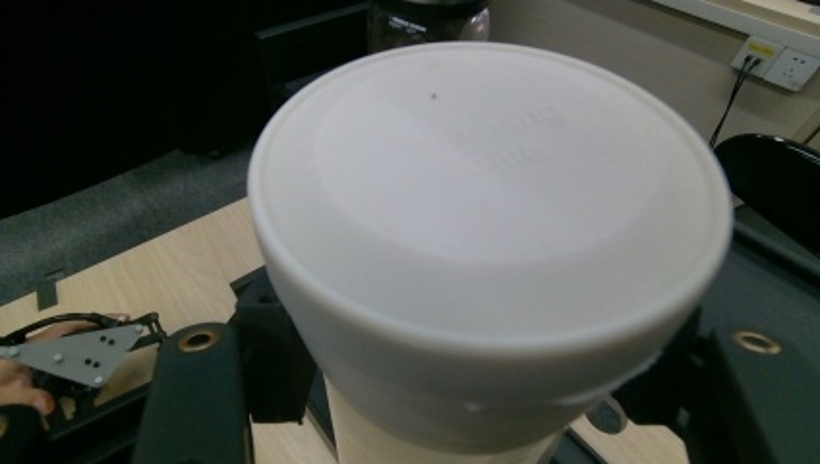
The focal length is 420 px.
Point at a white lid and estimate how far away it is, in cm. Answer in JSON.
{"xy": [488, 192], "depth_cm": 5.9}
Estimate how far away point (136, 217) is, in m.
1.392
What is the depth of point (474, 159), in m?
0.064
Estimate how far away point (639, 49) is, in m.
1.384
